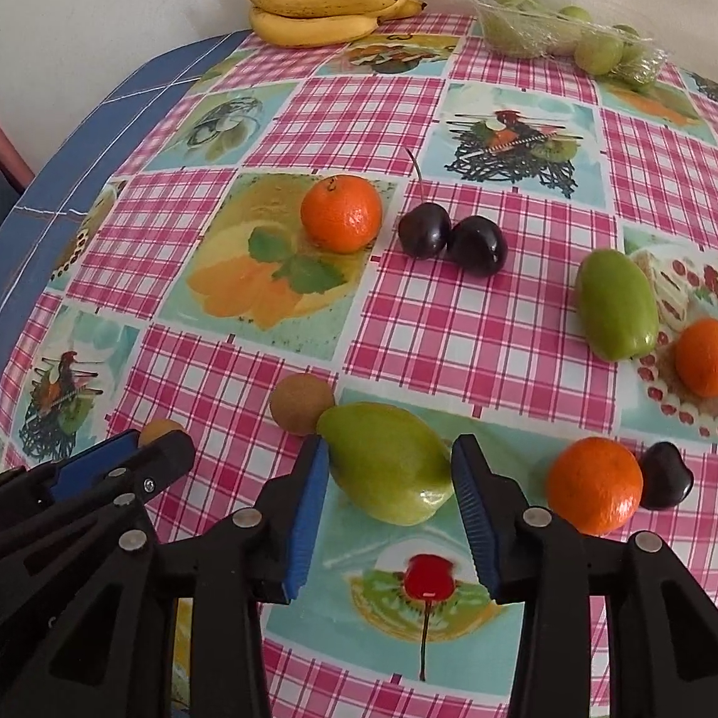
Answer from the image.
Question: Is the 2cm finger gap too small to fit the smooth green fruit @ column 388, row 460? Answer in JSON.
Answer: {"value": true}

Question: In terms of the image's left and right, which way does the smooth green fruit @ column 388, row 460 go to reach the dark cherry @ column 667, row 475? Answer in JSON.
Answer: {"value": "right"}

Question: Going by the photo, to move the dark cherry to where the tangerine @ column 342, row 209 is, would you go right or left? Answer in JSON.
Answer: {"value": "left"}

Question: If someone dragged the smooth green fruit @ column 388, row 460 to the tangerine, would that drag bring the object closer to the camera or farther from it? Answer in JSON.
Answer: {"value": "farther"}

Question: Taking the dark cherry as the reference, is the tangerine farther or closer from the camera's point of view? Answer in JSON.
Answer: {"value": "farther"}

